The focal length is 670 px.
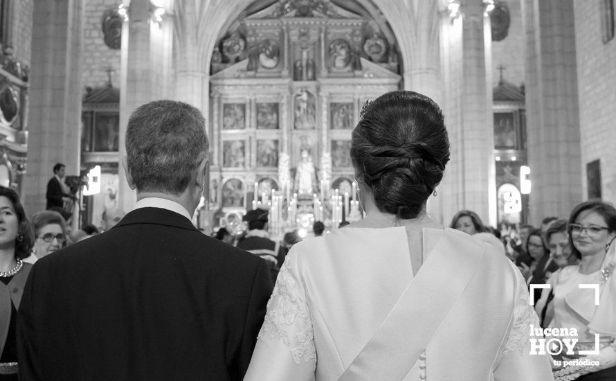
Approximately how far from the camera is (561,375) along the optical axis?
12.0ft

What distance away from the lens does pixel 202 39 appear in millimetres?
29141

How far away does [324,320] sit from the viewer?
1.73 meters

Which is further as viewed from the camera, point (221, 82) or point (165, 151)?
point (221, 82)

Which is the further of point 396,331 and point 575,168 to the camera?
point 575,168

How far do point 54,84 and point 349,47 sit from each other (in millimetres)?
19435

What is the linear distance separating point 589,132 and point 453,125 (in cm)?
457

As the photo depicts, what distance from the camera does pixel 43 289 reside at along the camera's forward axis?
1.99 metres

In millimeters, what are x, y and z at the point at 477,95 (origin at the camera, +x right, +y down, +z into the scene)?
(3994, -2237, 15844)

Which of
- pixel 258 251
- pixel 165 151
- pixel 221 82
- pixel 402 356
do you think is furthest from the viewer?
pixel 221 82

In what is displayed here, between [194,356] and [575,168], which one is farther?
[575,168]

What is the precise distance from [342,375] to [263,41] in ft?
98.6

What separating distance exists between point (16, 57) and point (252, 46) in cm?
1208

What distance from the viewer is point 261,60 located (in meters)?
30.7

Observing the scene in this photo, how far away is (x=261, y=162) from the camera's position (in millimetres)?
30094

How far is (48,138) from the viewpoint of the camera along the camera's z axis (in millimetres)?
12914

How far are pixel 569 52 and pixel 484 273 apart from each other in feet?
39.5

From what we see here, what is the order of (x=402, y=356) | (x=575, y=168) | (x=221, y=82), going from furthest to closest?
(x=221, y=82), (x=575, y=168), (x=402, y=356)

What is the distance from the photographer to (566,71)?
12516mm

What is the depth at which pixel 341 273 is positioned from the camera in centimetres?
174

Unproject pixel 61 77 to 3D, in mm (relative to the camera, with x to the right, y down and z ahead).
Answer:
(-4810, -2206, 13141)

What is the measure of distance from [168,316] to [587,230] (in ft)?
9.58

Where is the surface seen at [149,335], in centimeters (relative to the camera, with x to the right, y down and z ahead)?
(-45, 41, 193)
